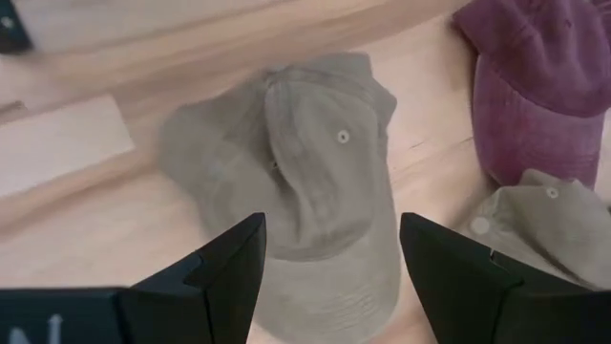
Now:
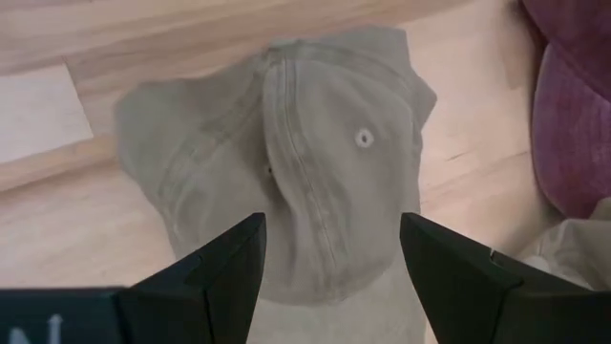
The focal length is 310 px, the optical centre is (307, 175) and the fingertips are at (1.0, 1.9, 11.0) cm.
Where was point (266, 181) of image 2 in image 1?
[273, 172]
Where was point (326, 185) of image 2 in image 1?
[318, 173]
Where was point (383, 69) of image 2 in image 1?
[352, 85]
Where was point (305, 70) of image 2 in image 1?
[296, 89]
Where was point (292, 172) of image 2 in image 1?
[293, 165]
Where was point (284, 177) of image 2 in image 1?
[286, 169]
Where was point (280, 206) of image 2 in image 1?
[284, 191]
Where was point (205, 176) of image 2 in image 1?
[229, 172]
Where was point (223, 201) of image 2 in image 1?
[245, 189]
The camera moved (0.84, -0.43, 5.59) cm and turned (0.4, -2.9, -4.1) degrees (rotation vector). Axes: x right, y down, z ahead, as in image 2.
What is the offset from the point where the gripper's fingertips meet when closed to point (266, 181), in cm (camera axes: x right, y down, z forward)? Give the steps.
Same point in image 1: (273, 172)
Lens distortion: small
Corrected for the turn = (273, 172) rotated by (-0.4, 2.9, 4.1) degrees = (289, 172)
Shift in x = 289 − 266 = 23 px
Pixels from centre = 289 − 307 = -18 px
Depth = (focal length × move right − pixels from centre × move ahead) ÷ shift = (310 × 0.84 − (-18) × 5.59) ÷ 23 = (260.4 − (-100.62)) ÷ 23 = 361.02 ÷ 23 = 15.7 cm
Right of the camera = (x − centre x) × depth ÷ focal length = (266 − 307) × 15.7 ÷ 310 = -2.1 cm
Down from the camera = (y − centre y) × depth ÷ focal length = (181 − 175) × 15.7 ÷ 310 = 0.3 cm
From the fingertips = (right, down, depth) − fingertips = (-2.1, 0.3, 15.7) − (1.0, 1.9, 11.0) = (-3.1, -1.6, 4.7) cm
Would the fingertips close on that exact spot? no
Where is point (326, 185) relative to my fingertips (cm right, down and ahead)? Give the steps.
Same point in image 1: (318, 173)
Lens distortion: small
Corrected for the turn = (318, 173) rotated by (-0.4, 2.9, 4.1) degrees = (334, 177)
Shift in x = 334 − 326 = 8 px, too small to triangulate
Estimated depth ≈ 14.2 cm
Right of the camera = (x − centre x) × depth ÷ focal length = (326 − 307) × 14.2 ÷ 310 = 0.9 cm
Down from the camera = (y − centre y) × depth ÷ focal length = (185 − 175) × 14.2 ÷ 310 = 0.5 cm
From the fingertips = (right, down, depth) − fingertips = (0.9, 0.5, 14.2) − (1.0, 1.9, 11.0) = (-0.1, -1.4, 3.2) cm
Would the fingertips close on that exact spot? no
